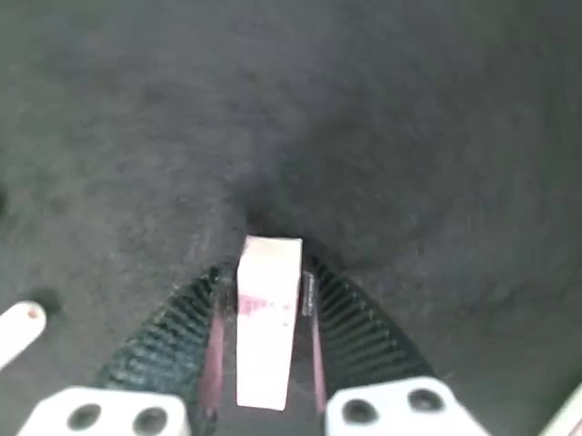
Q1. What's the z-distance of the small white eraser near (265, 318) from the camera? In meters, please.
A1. It's roughly 0.117 meters from the lens.

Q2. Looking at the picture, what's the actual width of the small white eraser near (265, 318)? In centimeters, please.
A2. It measures about 1.7 centimeters.

